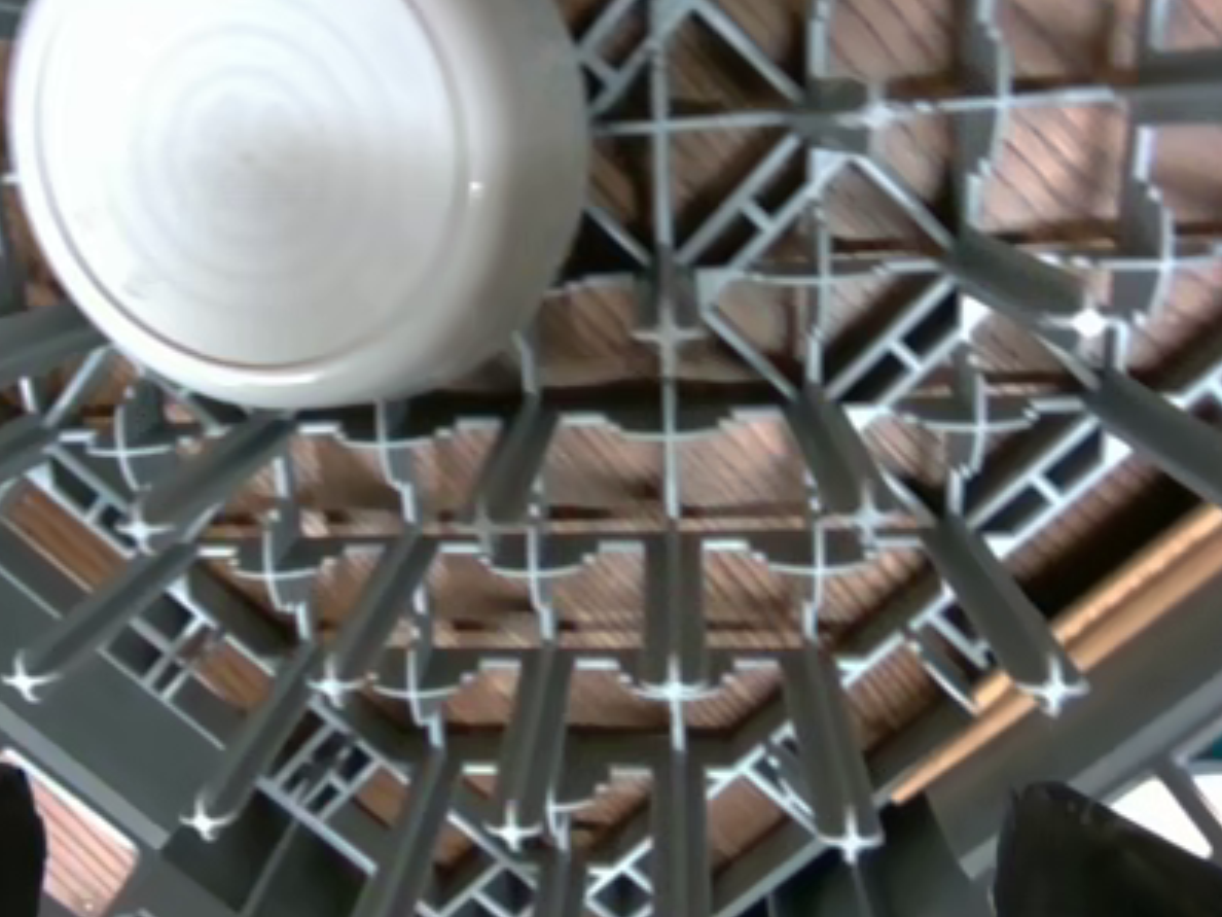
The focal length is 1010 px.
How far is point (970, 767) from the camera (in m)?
0.27
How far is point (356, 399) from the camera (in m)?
0.20
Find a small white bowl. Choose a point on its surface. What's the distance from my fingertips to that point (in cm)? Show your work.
Where the fingertips would meet: at (514, 823), depth ≈ 9.5 cm
Small white bowl: at (297, 128), depth ≈ 17.9 cm
Forward = object depth - fingertip depth = 17.9 - 9.5 = 8.4 cm
Right of the fingertips ≈ -4.0 cm
Down from the fingertips ≈ -9.4 cm
Distance = √(forward² + right² + down²) = √(8.4² + (-4.0)² + (-9.4)²) = 13.2 cm
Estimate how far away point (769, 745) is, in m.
0.29
